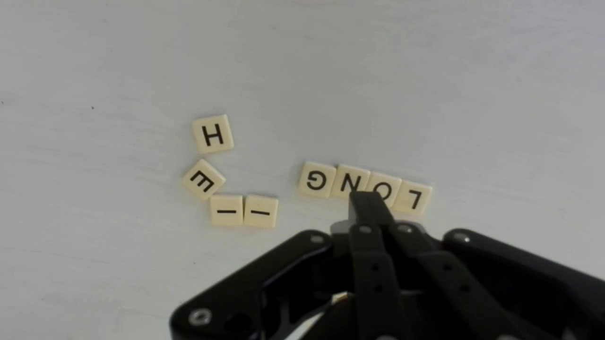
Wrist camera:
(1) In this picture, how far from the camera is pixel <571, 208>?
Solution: Around 208 mm
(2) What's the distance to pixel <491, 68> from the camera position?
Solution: Around 178 mm
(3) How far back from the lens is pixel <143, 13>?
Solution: Around 165 mm
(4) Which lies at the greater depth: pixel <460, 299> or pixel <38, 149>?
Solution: Pixel <38, 149>
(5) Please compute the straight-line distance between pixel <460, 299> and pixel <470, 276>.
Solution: Around 12 mm
